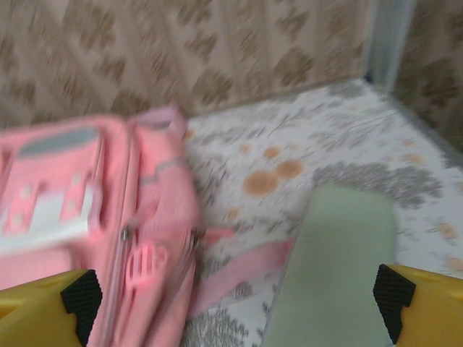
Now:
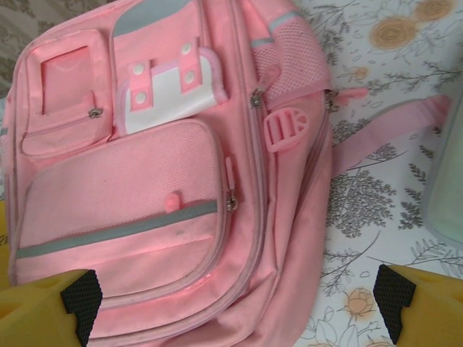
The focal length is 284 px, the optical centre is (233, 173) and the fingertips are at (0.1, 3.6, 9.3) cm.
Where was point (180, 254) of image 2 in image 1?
out of view
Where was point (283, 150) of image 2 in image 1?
[139, 287]
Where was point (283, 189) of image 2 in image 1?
[130, 329]
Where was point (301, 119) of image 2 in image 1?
[160, 256]
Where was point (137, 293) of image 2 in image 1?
out of view
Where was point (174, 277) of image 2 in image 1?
out of view
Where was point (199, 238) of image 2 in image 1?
out of view
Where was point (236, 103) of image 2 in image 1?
[109, 234]
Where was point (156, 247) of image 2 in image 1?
out of view
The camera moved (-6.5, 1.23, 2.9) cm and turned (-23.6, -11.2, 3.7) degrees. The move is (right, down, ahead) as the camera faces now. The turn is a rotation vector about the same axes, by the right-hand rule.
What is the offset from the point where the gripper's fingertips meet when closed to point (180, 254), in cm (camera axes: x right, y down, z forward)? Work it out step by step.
In image 1: out of view, so can't triangulate
Depth ≈ 21.0 cm
Right of the camera = (x − centre x) × depth ÷ focal length = (180 − 233) × 21.0 ÷ 284 = -3.9 cm
Down from the camera = (y − centre y) × depth ÷ focal length = (254 − 173) × 21.0 ÷ 284 = 6.0 cm
From the fingertips = (right, down, depth) − fingertips = (-3.9, 6.0, 21.0) − (0.1, 3.6, 9.3) = (-4.0, 2.4, 11.7) cm
If I closed now, would that point be between the fingertips? no
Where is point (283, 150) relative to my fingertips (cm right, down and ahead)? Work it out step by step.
In image 1: (139, 287)
Lens distortion: small
With the camera's turn undone = (139, 287) rotated by (23.6, 11.2, -3.7) degrees = (206, 166)
Parallax in x = 206 − 283 = -77 px
Pixels from centre = 206 − 233 = -27 px
Depth = (focal length × move right − pixels from centre × move ahead) ÷ parallax = (284 × (-6.5) − (-27) × 2.9) ÷ (-77) = (-1846 − (-78.3)) ÷ (-77) = -1767.7 ÷ (-77) = 23.0 cm
Right of the camera = (x − centre x) × depth ÷ focal length = (283 − 233) × 23.0 ÷ 284 = 4.0 cm
Down from the camera = (y − centre y) × depth ÷ focal length = (150 − 173) × 23.0 ÷ 284 = -1.9 cm
From the fingertips = (right, down, depth) − fingertips = (4.0, -1.9, 23.0) − (0.1, 3.6, 9.3) = (3.9, -5.5, 13.7) cm
If I closed now, would that point be between the fingertips? no
